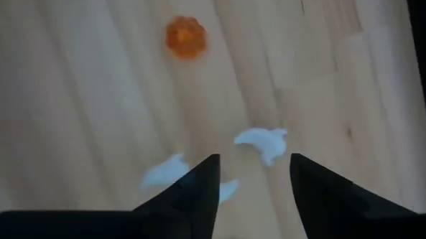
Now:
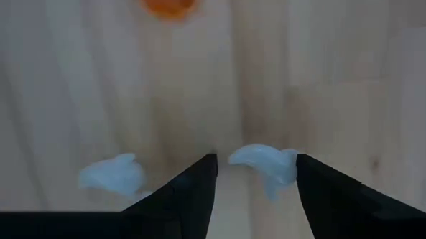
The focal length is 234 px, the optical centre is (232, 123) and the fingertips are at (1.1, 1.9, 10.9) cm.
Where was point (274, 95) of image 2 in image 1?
[265, 95]
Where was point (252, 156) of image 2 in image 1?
[251, 136]
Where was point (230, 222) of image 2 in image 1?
[250, 193]
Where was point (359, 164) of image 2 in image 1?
[336, 133]
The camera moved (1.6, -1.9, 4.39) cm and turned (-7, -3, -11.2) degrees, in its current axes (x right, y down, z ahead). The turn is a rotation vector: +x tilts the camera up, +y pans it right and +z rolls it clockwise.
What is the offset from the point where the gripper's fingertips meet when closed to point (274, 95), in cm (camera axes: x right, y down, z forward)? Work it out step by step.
In image 1: (265, 95)
Lens distortion: small
Without the rotation = (265, 95) rotated by (7, 3, 11.2) degrees = (286, 74)
Shift in y = 74 - 95 = -21 px
Pixels from centre = 74 - 123 = -49 px
Depth = (focal length * move down - pixels from centre * move ahead) / shift = (234 * (-1.9) - (-49) * 4.39) / (-21) = (-444.6 - (-215.11)) / (-21) = -229.49 / (-21) = 10.9 cm
Right of the camera = (x - centre x) * depth / focal length = (274 - 232) * 10.9 / 234 = 2.0 cm
Down from the camera = (y - centre y) * depth / focal length = (95 - 123) * 10.9 / 234 = -1.3 cm
From the fingertips = (right, down, depth) - fingertips = (2.0, -1.3, 10.9) - (1.1, 1.9, 10.9) = (0.9, -3.2, 0.0) cm
Between the fingers? no
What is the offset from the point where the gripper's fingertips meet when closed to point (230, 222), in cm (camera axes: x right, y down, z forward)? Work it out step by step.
In image 1: (250, 193)
Lens distortion: small
Without the rotation = (250, 193) rotated by (7, 3, 11.2) degrees = (251, 166)
Shift in y = 166 - 222 = -56 px
Pixels from centre = 166 - 123 = 43 px
Depth = (focal length * move down - pixels from centre * move ahead) / shift = (234 * (-1.9) - 43 * 4.39) / (-56) = (-444.6 - 188.77) / (-56) = -633.37 / (-56) = 11.3 cm
Right of the camera = (x - centre x) * depth / focal length = (230 - 232) * 11.3 / 234 = -0.1 cm
Down from the camera = (y - centre y) * depth / focal length = (222 - 123) * 11.3 / 234 = 4.8 cm
From the fingertips = (right, down, depth) - fingertips = (-0.1, 4.8, 11.3) - (1.1, 1.9, 10.9) = (-1.2, 2.9, 0.4) cm
Between the fingers? no
